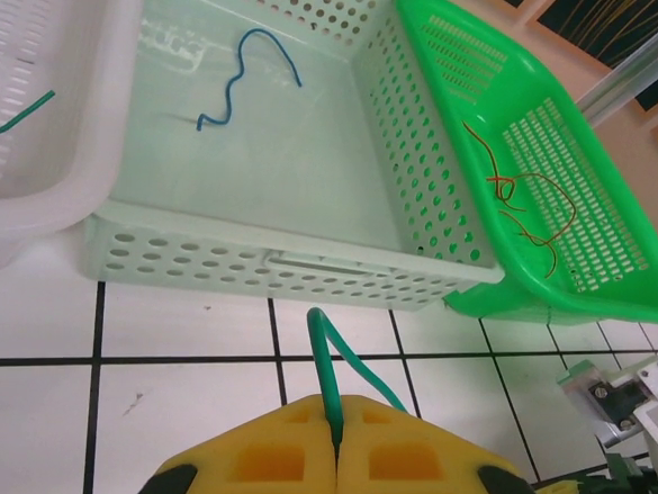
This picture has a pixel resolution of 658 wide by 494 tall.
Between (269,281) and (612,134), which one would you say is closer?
(269,281)

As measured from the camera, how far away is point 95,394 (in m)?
0.211

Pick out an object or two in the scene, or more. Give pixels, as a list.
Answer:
- green cable (326, 365)

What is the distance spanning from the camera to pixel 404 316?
1.126 feet

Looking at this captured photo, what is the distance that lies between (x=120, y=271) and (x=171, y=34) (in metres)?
0.239

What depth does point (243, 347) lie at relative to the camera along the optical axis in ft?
0.863

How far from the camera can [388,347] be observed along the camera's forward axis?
0.320 metres

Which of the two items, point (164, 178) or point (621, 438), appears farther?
point (164, 178)

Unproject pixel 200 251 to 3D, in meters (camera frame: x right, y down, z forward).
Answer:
(-0.063, 0.002, 0.219)

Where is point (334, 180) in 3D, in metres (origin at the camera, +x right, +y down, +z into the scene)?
(0.005, -0.057, 0.383)

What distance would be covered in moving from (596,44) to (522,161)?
0.931 ft

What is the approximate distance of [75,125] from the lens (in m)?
0.182

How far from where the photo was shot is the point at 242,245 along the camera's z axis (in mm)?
203

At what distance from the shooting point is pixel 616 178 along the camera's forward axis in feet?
1.547

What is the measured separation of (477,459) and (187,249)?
179mm

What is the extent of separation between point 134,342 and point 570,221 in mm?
434

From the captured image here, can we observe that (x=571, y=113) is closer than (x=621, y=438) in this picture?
No

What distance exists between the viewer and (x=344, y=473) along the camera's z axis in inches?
2.43
